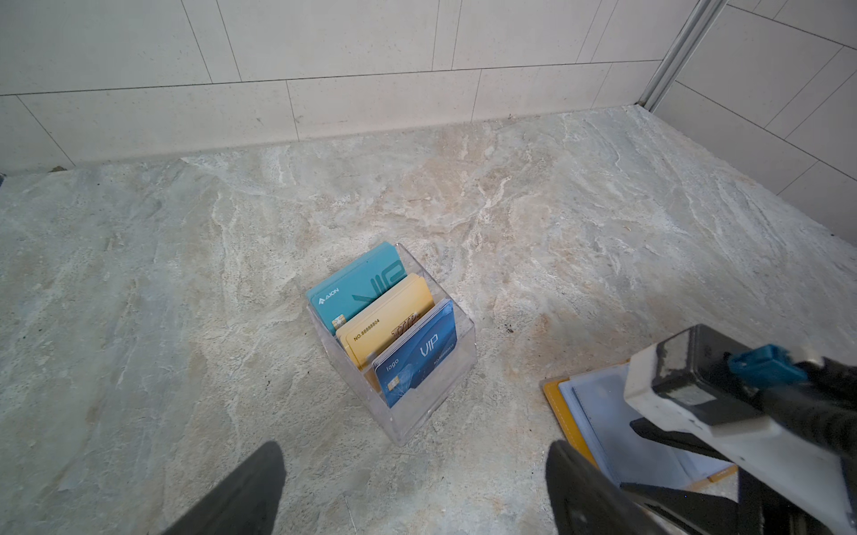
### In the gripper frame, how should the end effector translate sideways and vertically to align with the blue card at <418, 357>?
0.6 cm right and 7.9 cm down

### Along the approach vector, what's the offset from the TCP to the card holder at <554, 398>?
13.8 cm

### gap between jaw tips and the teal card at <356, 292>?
17.2 cm

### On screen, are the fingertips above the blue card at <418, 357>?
nope

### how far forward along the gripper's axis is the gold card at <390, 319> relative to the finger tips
15.1 cm

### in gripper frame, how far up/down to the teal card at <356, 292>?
3.2 cm down

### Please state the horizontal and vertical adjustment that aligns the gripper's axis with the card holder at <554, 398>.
13.2 cm right and 12.3 cm down

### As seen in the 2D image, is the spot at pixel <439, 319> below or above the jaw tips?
above

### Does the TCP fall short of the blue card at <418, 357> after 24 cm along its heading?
nope

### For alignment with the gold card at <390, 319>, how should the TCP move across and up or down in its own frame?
1.7 cm left and 5.0 cm down

